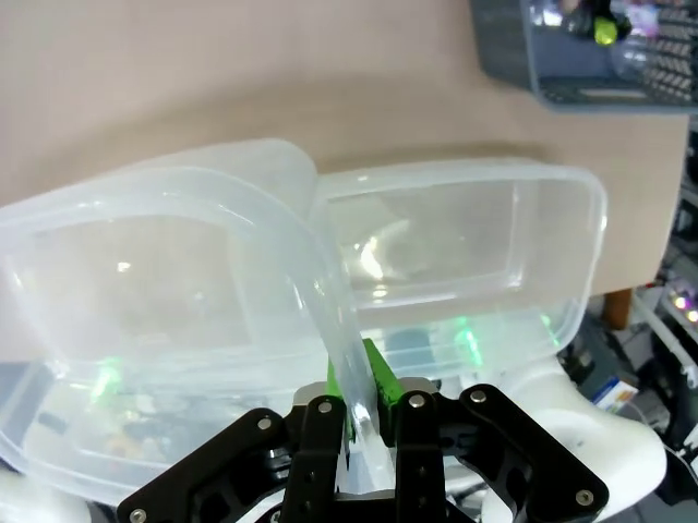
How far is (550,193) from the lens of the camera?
1.223 feet

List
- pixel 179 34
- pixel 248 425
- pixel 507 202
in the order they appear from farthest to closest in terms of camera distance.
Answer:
1. pixel 507 202
2. pixel 179 34
3. pixel 248 425

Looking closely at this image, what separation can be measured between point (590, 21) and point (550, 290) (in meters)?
0.305

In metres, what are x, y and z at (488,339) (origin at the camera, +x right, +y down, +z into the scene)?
(0.161, 0.081, 0.440)

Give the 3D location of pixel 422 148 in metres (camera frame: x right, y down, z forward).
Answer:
(0.070, -0.115, 0.363)

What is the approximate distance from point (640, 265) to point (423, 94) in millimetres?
394

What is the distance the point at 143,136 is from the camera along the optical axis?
0.335 m

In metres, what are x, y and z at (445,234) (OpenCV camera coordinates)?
(0.102, -0.037, 0.413)

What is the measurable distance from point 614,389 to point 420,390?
163.6 centimetres

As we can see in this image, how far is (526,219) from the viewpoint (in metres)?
0.407

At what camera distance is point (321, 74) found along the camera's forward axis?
0.321 meters

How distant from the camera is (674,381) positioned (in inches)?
63.77

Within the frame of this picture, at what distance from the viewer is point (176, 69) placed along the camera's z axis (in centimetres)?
30.5

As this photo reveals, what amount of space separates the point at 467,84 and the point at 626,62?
0.649ft

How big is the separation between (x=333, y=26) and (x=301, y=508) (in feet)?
1.129

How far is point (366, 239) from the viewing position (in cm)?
41.0

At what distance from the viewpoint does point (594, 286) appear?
468 millimetres

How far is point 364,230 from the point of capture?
405 millimetres

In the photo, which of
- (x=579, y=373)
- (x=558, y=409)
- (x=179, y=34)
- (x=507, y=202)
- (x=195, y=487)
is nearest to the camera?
(x=195, y=487)

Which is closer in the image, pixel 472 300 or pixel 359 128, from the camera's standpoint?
pixel 359 128

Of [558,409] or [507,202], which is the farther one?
[558,409]

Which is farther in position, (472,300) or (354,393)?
(472,300)

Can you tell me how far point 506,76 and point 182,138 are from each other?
0.294 meters
